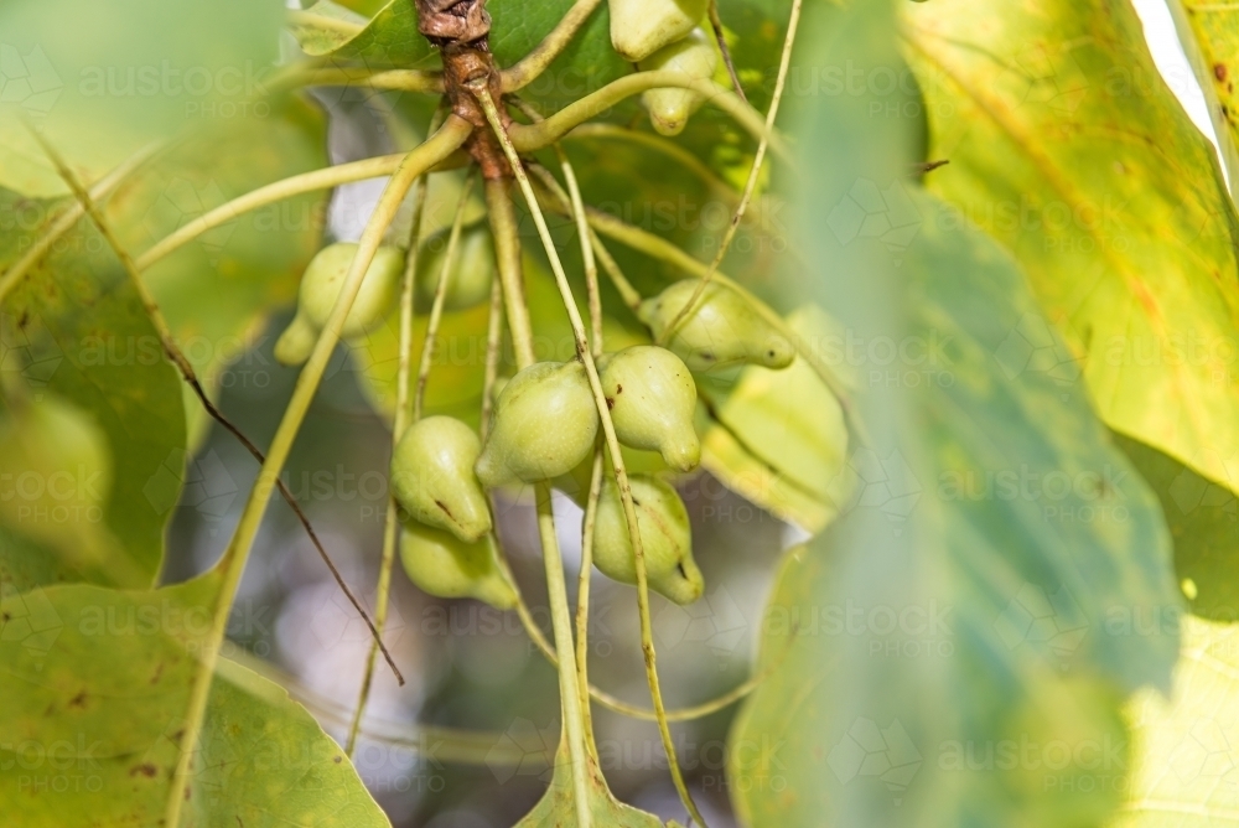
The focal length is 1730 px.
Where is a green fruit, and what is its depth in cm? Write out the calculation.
Pixel: (716, 327)
Endpoints: (642, 303), (794, 356)
Size in pixels = sqrt((794 - 642)**2 + (356 - 303)**2) = 161 px
True size ~ 2.1 cm
Depth = focal length * true size / size in pixels = 1730 * 2.1 / 161 = 22.6 cm
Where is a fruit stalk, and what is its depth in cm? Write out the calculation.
Pixel: (394, 439)
Endpoints: (350, 756), (439, 112)
Size in pixels = sqrt((439 - 350)**2 + (756 - 112)**2) = 650 px
True size ~ 8.1 cm
Depth = focal length * true size / size in pixels = 1730 * 8.1 / 650 = 21.6 cm
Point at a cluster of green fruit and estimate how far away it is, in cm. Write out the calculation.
Pixel: (548, 423)
Endpoints: (276, 356), (789, 363)
Size in pixels = sqrt((789 - 276)**2 + (363 - 356)**2) = 513 px
True size ~ 6.2 cm
Depth = focal length * true size / size in pixels = 1730 * 6.2 / 513 = 20.9 cm
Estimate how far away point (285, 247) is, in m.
0.272
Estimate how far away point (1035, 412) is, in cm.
17.7
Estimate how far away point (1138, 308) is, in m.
0.227
